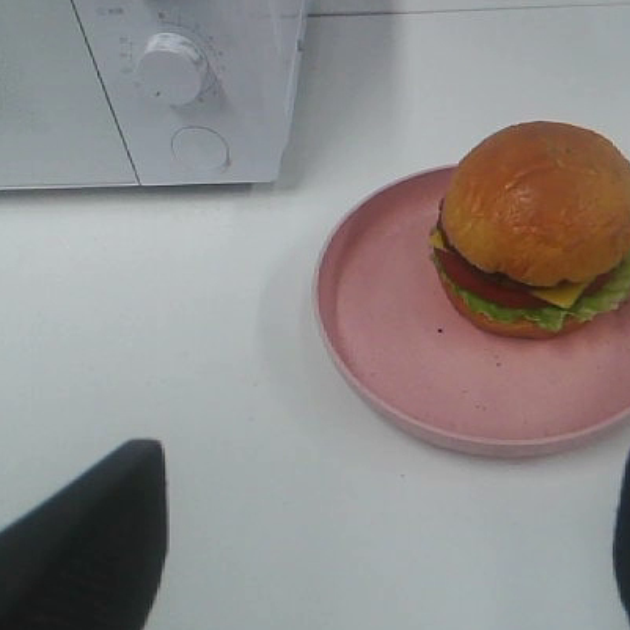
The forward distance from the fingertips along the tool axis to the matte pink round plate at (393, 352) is 0.298 m.
